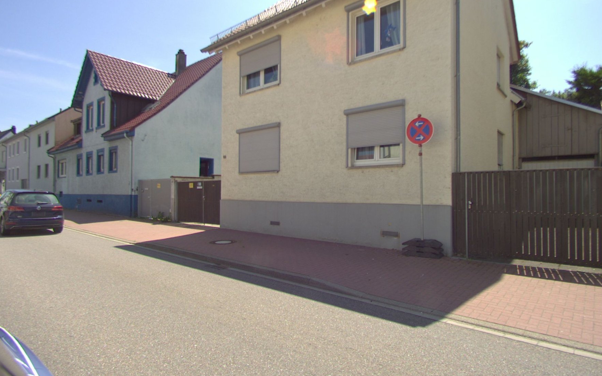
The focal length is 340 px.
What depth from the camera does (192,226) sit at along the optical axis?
13.8 metres

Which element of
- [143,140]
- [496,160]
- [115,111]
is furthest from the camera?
[115,111]

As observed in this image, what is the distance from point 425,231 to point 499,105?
623cm

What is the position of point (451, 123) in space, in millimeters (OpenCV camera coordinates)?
(3236, -1346, 7400)

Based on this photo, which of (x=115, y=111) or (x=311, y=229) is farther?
(x=115, y=111)

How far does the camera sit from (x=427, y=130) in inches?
292

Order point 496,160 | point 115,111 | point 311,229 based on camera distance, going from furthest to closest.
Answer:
point 115,111
point 496,160
point 311,229

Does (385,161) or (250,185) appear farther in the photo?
(250,185)

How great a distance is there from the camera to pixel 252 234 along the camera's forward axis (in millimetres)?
11251

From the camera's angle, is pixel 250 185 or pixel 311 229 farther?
pixel 250 185

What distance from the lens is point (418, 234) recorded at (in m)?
7.77

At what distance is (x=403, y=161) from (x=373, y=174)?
80 cm

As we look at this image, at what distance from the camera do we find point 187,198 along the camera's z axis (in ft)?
47.6

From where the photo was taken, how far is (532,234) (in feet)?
21.3

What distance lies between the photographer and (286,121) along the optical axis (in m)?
10.6

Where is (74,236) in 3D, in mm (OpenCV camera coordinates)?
(-7846, 1641, 11741)

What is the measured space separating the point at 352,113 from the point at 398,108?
1291 millimetres

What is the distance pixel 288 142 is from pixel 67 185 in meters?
21.7

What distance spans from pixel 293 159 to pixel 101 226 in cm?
976

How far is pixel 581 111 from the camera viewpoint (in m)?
12.6

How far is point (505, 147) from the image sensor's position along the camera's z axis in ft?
39.8

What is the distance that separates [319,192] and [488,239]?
14.3ft

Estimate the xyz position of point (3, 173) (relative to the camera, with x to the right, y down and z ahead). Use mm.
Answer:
(-34397, -1613, 38988)
